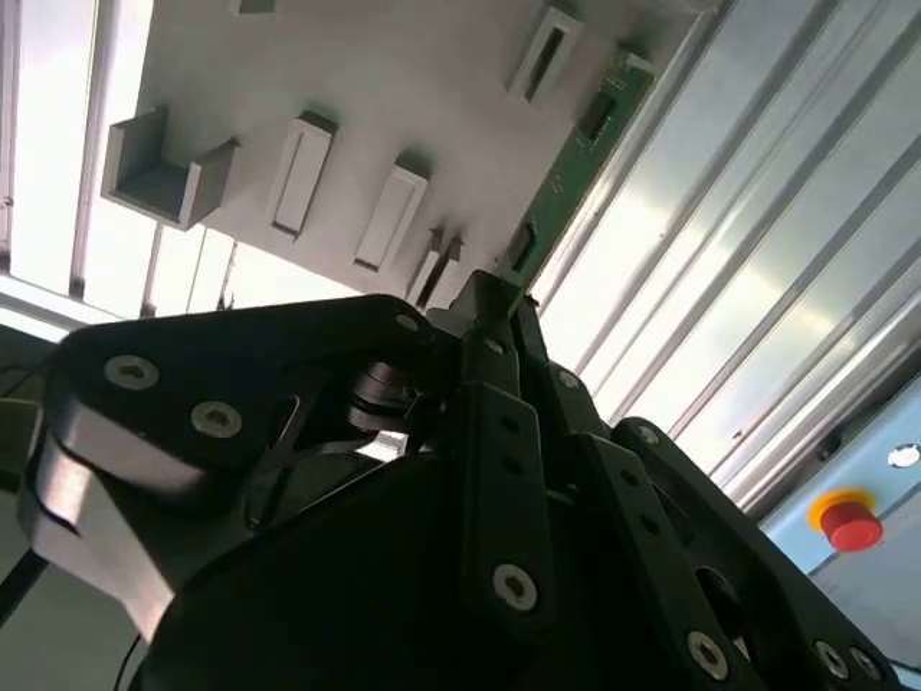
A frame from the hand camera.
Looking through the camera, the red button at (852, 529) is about 12.6in away.
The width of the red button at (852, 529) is 1.1in.
